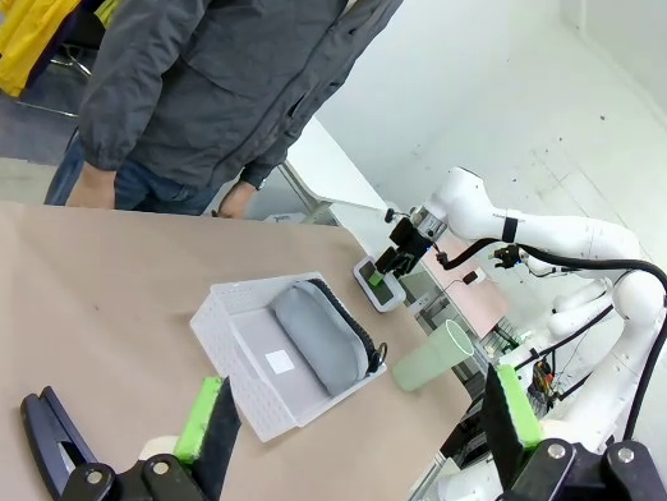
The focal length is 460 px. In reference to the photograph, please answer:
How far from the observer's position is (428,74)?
329.3 cm

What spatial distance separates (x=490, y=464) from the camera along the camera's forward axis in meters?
0.938

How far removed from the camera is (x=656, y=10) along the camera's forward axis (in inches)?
86.34

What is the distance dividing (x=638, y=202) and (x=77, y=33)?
4.276 metres

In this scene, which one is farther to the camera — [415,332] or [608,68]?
[608,68]

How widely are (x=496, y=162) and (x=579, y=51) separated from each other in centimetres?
132.3

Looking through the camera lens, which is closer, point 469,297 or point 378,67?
point 469,297

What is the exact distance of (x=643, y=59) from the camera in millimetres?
2804

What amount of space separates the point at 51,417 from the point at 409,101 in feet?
11.620

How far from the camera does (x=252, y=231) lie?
0.935 meters

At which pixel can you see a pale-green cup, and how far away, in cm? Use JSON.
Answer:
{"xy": [432, 355], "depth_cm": 89.5}

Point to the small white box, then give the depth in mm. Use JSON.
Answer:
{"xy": [377, 284], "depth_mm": 1086}

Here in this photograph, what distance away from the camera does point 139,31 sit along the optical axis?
0.538 metres

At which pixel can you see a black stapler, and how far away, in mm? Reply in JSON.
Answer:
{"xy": [50, 439], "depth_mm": 337}

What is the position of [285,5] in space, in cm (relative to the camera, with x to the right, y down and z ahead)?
(-7.5, -38.2, 64.9)

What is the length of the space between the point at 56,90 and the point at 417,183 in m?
3.252

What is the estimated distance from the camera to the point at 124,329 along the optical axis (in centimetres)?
52.9

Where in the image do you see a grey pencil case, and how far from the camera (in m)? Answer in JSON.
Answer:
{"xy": [320, 336], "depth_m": 0.697}

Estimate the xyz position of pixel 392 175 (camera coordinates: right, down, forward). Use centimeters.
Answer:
(59.1, -74.5, 451.8)

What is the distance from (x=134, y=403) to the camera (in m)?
0.468

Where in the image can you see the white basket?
[238,326]

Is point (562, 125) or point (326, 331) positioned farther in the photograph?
point (562, 125)
